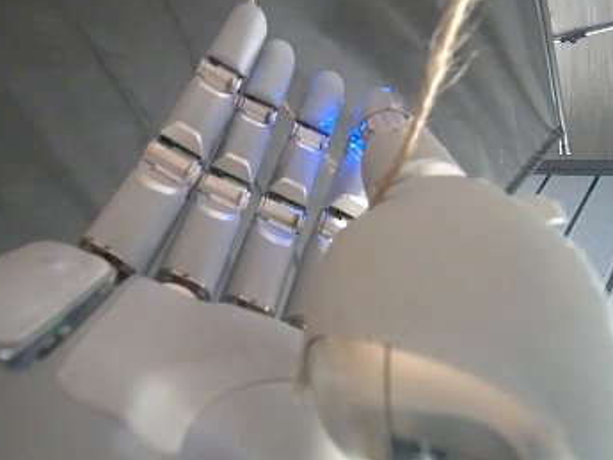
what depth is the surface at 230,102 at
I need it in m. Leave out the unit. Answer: 0.117
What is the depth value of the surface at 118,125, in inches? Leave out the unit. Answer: 15.3
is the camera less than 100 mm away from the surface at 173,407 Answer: yes
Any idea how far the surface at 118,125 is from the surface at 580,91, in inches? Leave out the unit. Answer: 82.6
